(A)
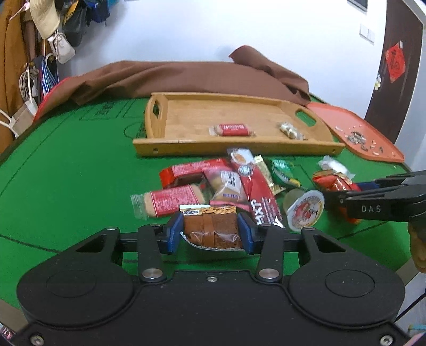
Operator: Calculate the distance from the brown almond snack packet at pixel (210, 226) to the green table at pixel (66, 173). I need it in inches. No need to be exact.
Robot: Approximately 9 inches.
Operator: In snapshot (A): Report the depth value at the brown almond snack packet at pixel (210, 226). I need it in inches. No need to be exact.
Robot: Approximately 6 inches.
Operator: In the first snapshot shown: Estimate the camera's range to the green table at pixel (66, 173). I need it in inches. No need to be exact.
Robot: Approximately 9 inches.
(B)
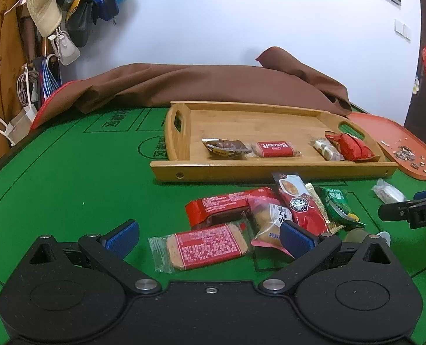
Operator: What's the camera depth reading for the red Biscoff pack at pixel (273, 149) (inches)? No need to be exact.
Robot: Approximately 12 inches.
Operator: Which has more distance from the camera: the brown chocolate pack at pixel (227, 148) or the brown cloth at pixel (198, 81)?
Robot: The brown cloth.
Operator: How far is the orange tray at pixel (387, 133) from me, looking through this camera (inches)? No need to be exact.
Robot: Approximately 18 inches.
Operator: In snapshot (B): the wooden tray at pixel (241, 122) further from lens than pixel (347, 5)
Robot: No.
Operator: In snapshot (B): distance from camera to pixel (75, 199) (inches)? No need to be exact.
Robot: Approximately 8 inches.
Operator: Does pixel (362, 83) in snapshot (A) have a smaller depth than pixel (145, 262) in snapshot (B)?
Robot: No.
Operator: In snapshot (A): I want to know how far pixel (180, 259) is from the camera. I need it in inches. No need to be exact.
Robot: Approximately 6 inches.
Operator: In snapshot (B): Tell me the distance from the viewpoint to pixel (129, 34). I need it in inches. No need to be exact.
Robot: Approximately 32 inches.
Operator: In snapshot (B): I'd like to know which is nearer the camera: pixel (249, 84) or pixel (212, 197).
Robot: Pixel (212, 197).
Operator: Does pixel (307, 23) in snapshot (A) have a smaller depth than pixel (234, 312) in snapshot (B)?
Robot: No.
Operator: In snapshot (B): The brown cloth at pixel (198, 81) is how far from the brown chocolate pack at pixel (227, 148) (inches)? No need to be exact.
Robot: Approximately 11 inches.
